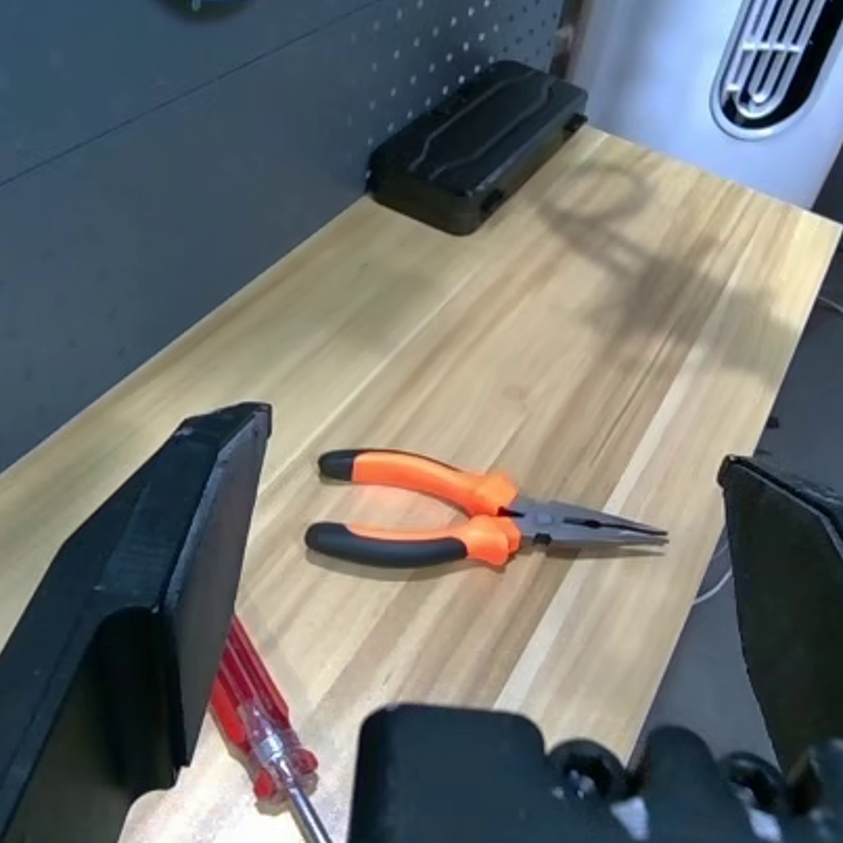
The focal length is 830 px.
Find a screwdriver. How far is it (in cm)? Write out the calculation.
Location: (249, 708)
Edges: (249, 773), (301, 746)
Apparent size = √((301 - 249)² + (773 - 746)²) = 59 px
True size ≈ 2.2 cm
Depth = focal length × true size / apparent size = 830 × 2.2 / 59 = 30.9 cm
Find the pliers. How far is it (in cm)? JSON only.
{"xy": [509, 519], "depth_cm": 37.3}
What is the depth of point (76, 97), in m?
0.32
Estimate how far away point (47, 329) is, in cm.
34.8
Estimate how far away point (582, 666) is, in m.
0.34
